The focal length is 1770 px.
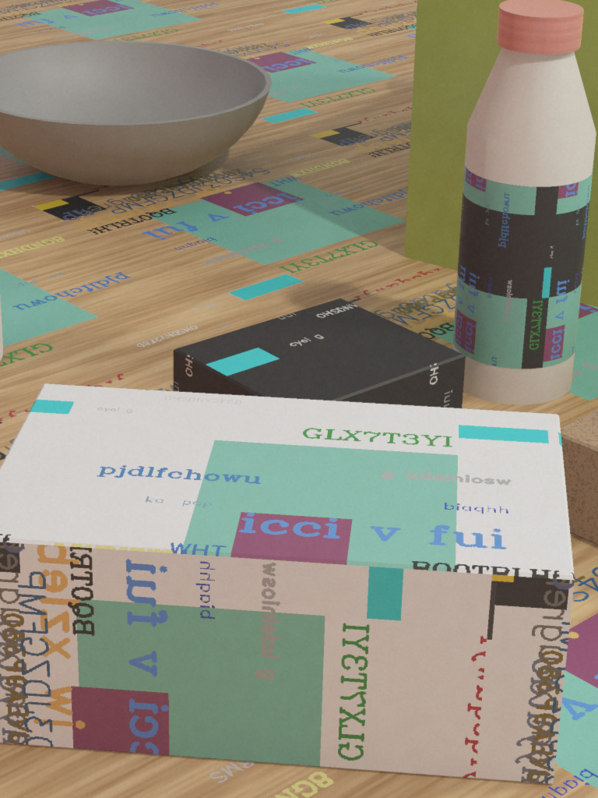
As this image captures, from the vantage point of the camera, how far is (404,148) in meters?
0.96

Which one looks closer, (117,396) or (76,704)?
(76,704)

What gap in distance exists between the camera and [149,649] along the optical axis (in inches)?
17.99

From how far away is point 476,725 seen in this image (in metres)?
0.46

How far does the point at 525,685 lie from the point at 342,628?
0.05 m

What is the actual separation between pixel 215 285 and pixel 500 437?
0.29 metres

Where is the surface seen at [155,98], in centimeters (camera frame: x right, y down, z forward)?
(-7.9, -16.4, 96.9)

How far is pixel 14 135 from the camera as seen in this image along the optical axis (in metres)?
0.85

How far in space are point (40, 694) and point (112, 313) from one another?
0.983 ft

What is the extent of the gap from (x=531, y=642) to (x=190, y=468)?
0.344 feet

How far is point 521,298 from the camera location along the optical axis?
0.65 metres

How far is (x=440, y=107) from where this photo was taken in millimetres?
772

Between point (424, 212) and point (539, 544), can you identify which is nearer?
point (539, 544)

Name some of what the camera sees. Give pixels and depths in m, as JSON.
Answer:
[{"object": "box", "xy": [286, 582], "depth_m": 0.444}]

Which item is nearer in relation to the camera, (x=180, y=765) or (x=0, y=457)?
(x=180, y=765)

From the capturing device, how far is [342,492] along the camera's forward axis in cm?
47.3

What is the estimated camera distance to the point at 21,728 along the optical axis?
18.56 inches

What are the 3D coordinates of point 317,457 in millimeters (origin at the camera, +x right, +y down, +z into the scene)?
(5, 16, 491)
